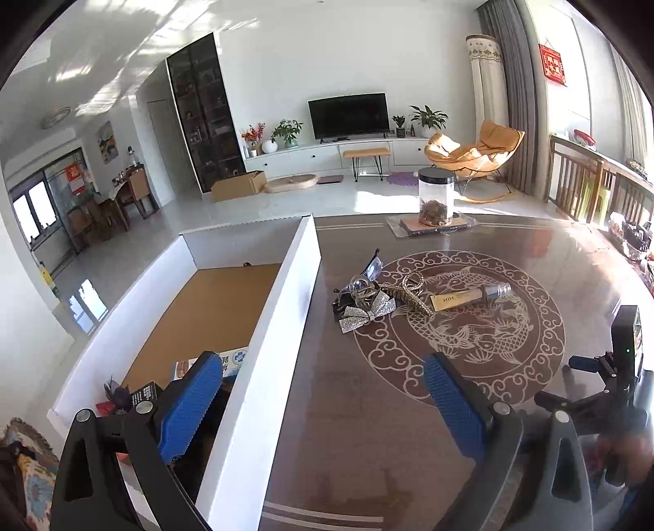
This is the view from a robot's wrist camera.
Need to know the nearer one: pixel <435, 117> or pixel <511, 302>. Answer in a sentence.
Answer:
Between pixel <435, 117> and pixel <511, 302>, the one closer to the camera is pixel <511, 302>.
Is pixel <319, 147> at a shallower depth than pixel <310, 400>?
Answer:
nope
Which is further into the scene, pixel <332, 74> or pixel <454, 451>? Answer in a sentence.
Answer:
Between pixel <332, 74> and pixel <454, 451>, the more distant from the lens is pixel <332, 74>.
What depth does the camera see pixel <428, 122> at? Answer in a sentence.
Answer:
Seen from the camera, pixel <428, 122> lies at a depth of 2.17 m.
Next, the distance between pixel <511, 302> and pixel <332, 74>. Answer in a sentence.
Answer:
From pixel <511, 302> to pixel <332, 74> it is 2.99 m.
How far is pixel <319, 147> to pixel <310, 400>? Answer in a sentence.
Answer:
The real-world distance between pixel <319, 147> and pixel <310, 400> is approximately 2.82 m.
